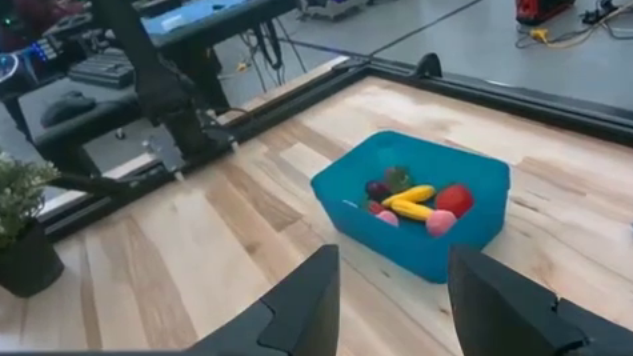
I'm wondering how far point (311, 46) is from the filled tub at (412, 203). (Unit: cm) Close to 412.6 cm.
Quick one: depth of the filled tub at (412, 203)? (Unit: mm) It's roughly 477 mm from the lens.
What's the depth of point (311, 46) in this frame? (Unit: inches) It's about 172.2 in away.
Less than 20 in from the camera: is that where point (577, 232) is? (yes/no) yes
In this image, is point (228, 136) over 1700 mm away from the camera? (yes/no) no
